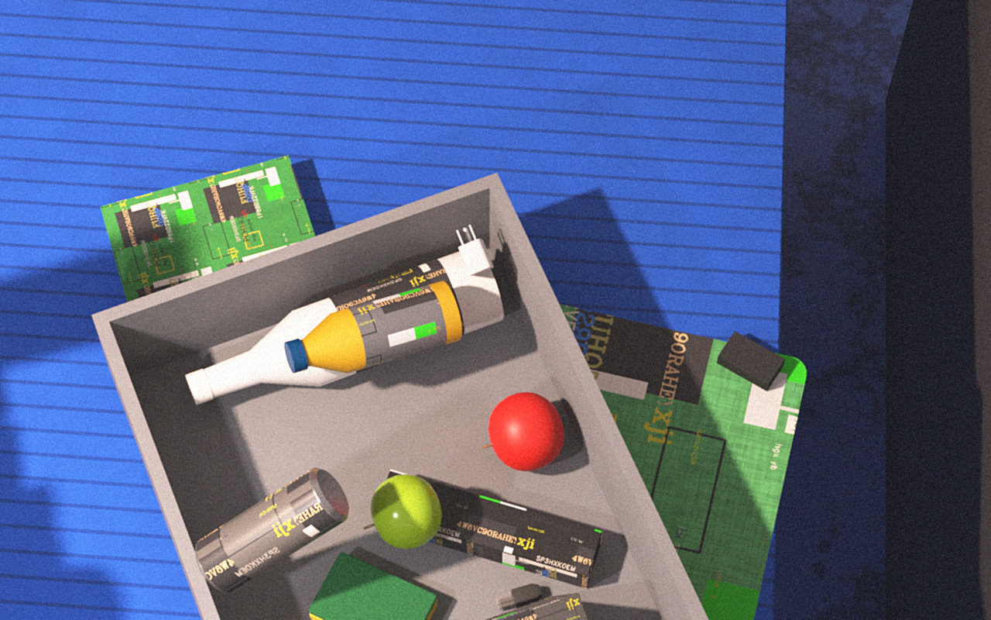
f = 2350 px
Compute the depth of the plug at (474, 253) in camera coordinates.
About 2.18 m.
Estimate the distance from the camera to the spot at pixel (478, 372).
About 2.25 m.
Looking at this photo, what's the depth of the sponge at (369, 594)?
About 2.12 m.
